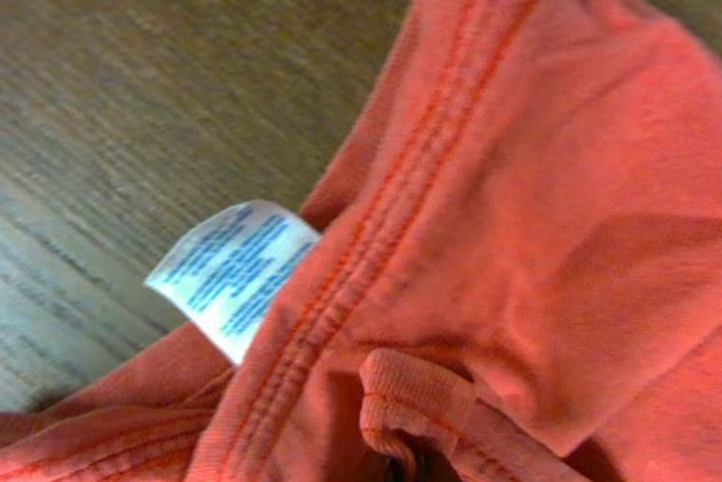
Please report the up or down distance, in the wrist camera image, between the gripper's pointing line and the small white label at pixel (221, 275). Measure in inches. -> up 1.1 in
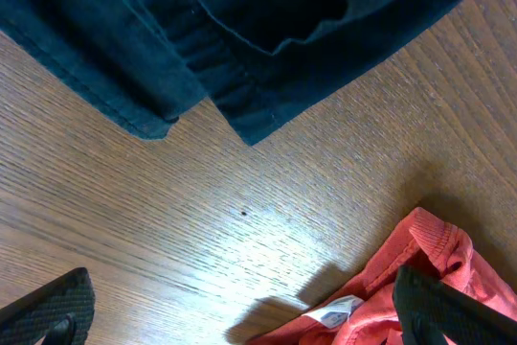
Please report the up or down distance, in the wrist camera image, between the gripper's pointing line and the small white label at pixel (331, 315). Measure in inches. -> down 4.0 in
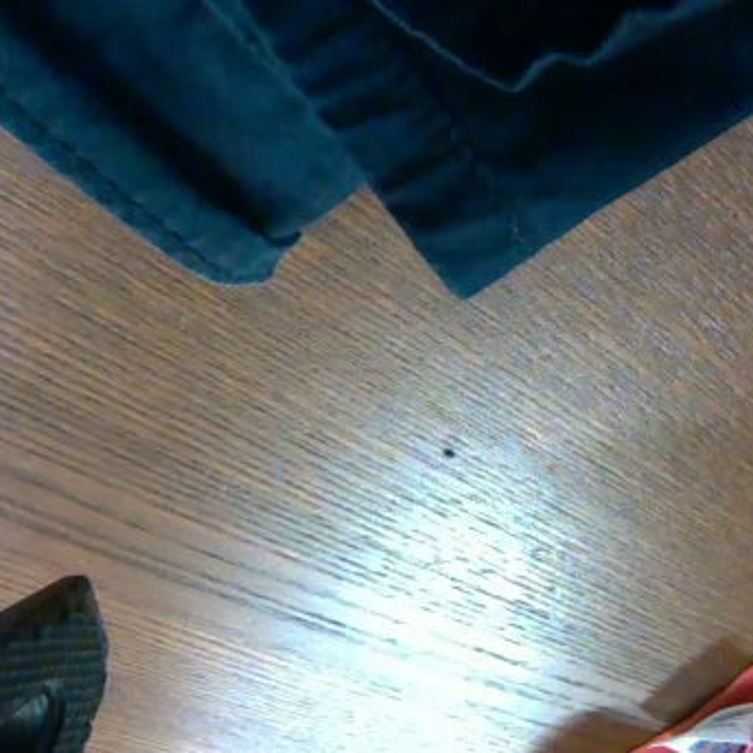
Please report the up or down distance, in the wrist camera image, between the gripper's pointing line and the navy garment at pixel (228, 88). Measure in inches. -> up 2.5 in
